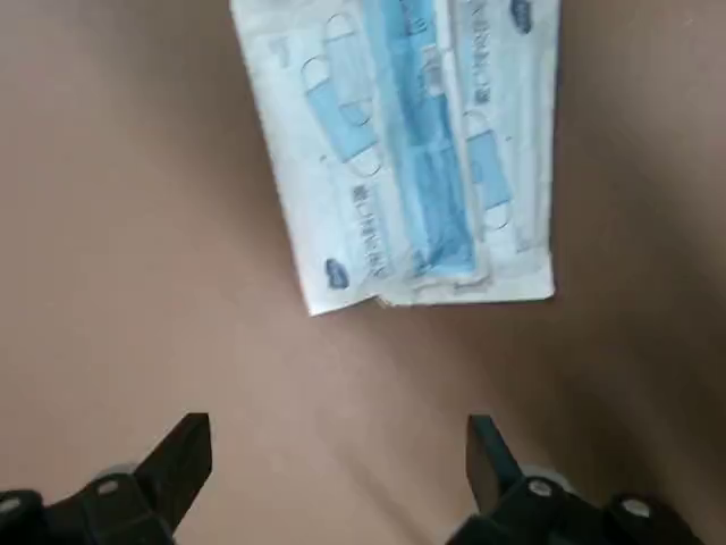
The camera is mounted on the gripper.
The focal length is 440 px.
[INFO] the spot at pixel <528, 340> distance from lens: 38.9cm
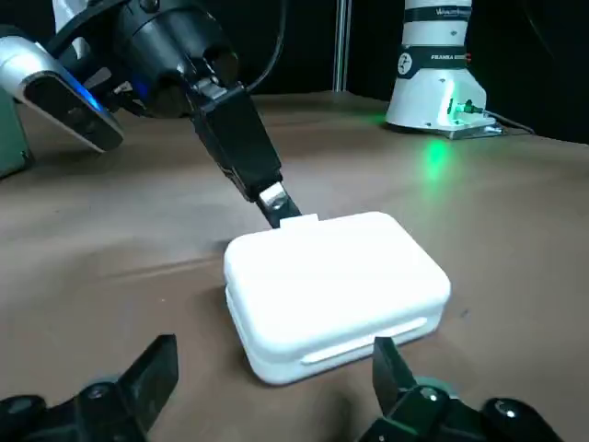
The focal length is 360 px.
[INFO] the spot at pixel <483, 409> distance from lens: 9.5cm
